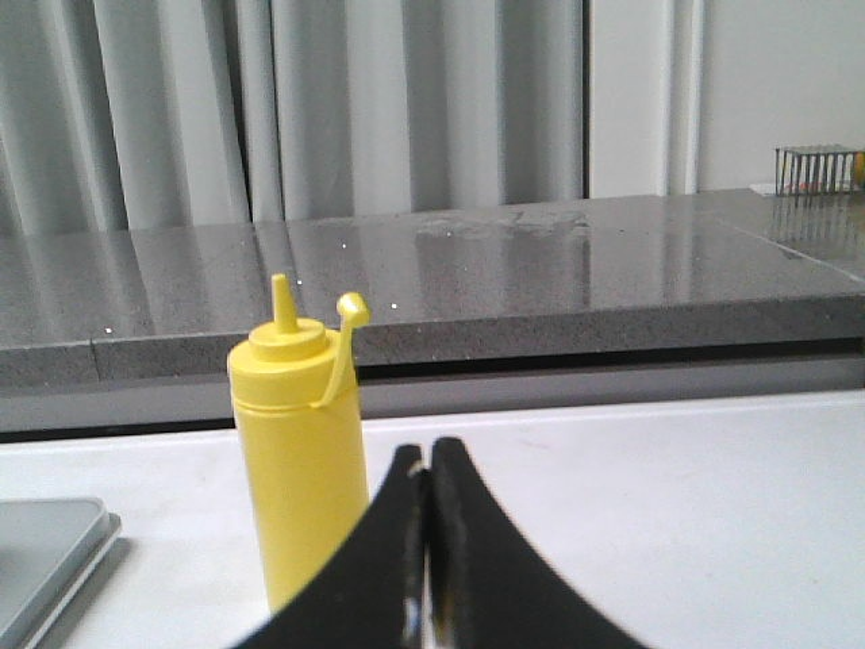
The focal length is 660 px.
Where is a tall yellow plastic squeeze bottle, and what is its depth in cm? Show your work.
Pixel: (295, 402)
Endpoints: (241, 442), (360, 443)
Size in the image = √((360 - 241)² + (443 - 442)²) = 119 px
True size ≈ 5.8 cm
Depth = focal length · true size / size in the image = 660 · 5.8 / 119 = 32.2 cm
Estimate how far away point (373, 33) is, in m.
1.124
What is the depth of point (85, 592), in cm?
41.8
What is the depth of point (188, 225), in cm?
121.1
